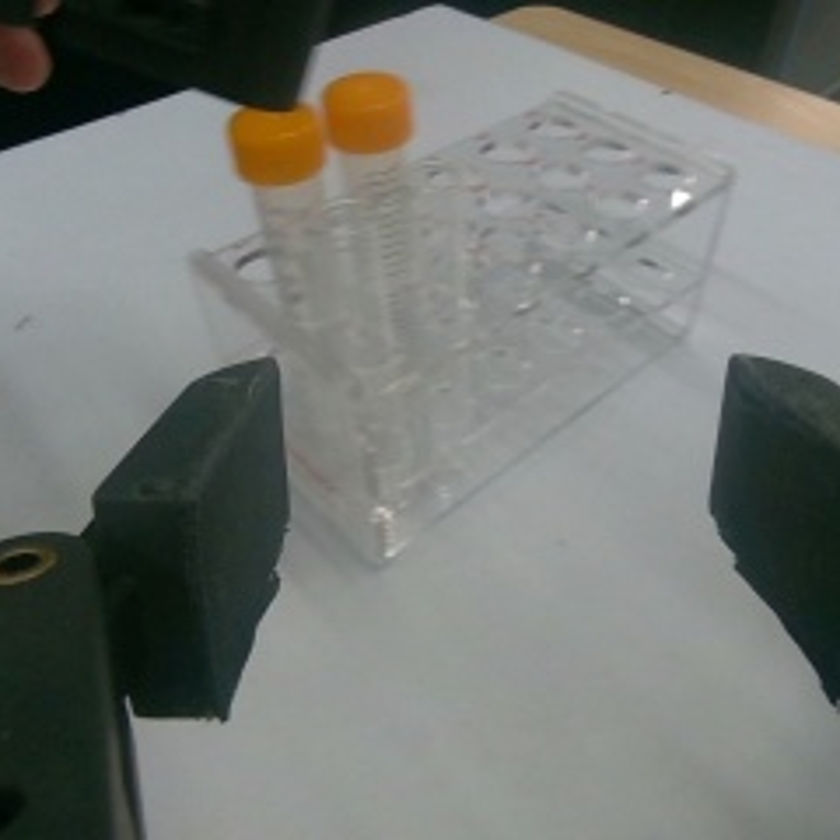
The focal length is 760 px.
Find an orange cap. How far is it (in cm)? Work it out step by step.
Position in the image: (369, 96)
Opposite edges: (327, 113), (411, 113)
Apparent size = 411 − 327 = 84 px
True size ≈ 1.9 cm
Distance from the camera = focal length × true size / apparent size = 760 × 1.9 / 84 = 17.2 cm
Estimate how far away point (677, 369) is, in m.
0.28
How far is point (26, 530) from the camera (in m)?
0.24
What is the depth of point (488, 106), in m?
0.43
